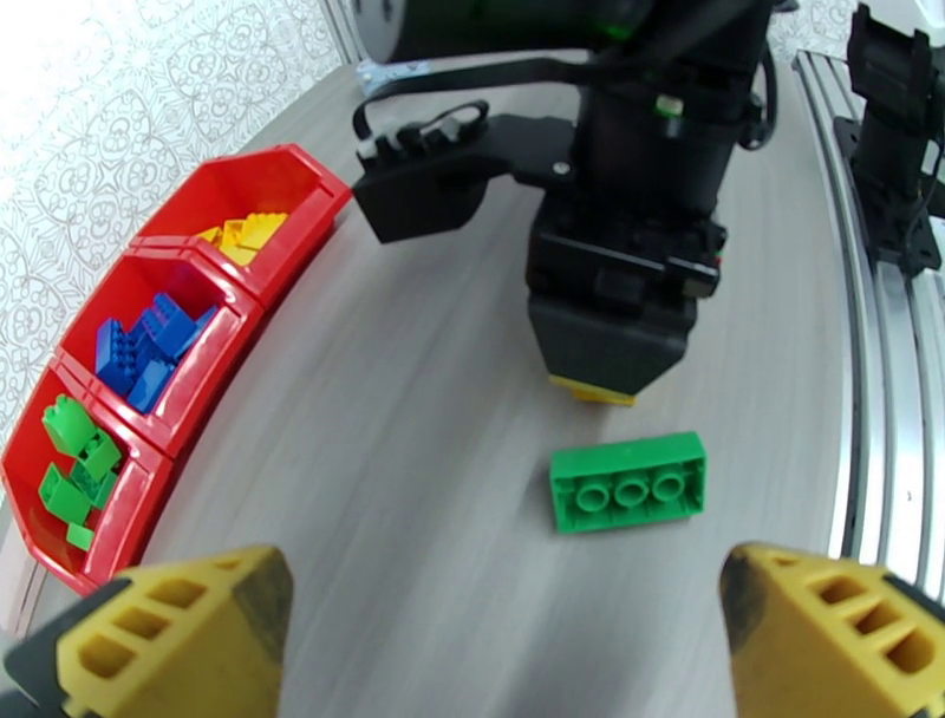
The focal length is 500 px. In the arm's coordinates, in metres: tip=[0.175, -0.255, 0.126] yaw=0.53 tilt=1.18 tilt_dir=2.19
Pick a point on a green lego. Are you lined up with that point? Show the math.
Green lego: at (627, 482)
Where the gripper would land if it went straight down: (560, 635)
Error right in the picture ≈ 0.033 m
Error up in the picture ≈ 0.056 m
Picture right, in the arm's axes = (cos(yaw), sin(yaw)) = (cos(0.53), sin(0.53)) = (0.863, 0.506)
Picture up, in the arm's axes = (-sin(yaw), cos(yaw)) = (-0.506, 0.863)
Move = error right * picture right + error up * picture up = 0.033 * (0.863, 0.506) + 0.056 * (-0.506, 0.863) = (0.000, 0.065) m
New position = tip + move = (0.175, -0.255) + (0.000, 0.065) = (0.175, -0.190) m
Length of the move = sqrt(0.000^2 + 0.065^2) = 0.065 m
Lined up (within 0.02 m)? 0.065 >= 0.02, so no
